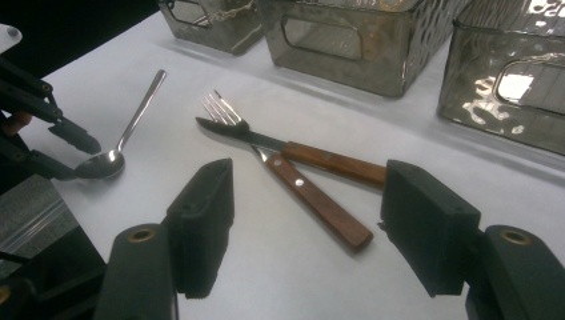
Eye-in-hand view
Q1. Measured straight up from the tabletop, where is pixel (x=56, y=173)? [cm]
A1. approx. 2.8 cm

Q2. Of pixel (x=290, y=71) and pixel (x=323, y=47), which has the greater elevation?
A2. pixel (x=323, y=47)

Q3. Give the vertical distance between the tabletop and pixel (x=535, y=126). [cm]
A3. approx. 2.0 cm

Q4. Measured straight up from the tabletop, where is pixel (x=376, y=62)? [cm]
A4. approx. 3.6 cm

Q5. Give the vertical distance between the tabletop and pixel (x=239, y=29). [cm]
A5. approx. 2.8 cm

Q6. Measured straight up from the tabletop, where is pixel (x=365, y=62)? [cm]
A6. approx. 3.3 cm

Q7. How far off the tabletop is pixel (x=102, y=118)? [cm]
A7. approx. 0.0 cm

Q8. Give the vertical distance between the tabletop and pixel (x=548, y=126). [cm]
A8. approx. 2.3 cm

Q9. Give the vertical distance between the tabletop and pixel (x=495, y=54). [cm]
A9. approx. 6.4 cm

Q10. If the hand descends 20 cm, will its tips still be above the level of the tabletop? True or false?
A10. false

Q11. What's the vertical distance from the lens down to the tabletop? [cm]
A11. approx. 17.8 cm

